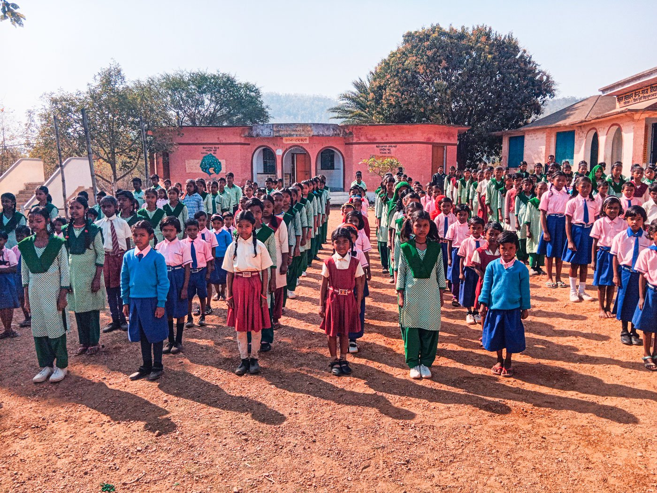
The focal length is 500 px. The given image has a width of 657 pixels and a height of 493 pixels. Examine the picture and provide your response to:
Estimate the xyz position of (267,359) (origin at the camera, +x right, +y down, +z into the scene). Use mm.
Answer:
(-648, 1199, 5262)

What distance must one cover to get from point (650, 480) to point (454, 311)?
3806 mm

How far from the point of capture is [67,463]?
347cm

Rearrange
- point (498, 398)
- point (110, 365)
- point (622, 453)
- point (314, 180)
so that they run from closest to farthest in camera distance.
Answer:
point (622, 453) < point (498, 398) < point (110, 365) < point (314, 180)

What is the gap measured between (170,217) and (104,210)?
1039mm

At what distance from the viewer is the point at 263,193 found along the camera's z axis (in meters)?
8.51

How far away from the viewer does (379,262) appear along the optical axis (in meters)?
10.3

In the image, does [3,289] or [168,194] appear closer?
[3,289]

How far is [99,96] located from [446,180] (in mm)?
14188

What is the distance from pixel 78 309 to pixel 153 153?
18.6 metres

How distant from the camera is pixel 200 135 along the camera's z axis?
23.5 m

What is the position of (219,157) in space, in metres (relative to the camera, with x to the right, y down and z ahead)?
(-5.18, -4.22, 23.73)

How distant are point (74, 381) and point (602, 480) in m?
4.52

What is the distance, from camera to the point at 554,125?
1969 centimetres

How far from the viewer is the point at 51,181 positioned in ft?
52.9

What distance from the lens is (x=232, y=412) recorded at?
13.5ft

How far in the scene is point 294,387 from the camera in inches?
180

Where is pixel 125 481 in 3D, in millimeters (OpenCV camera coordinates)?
(-1327, 1535, 3252)

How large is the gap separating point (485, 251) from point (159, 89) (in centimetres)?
3743

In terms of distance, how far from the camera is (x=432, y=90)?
26359mm

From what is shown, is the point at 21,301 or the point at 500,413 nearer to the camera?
the point at 500,413

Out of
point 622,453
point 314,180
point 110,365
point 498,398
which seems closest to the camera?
point 622,453
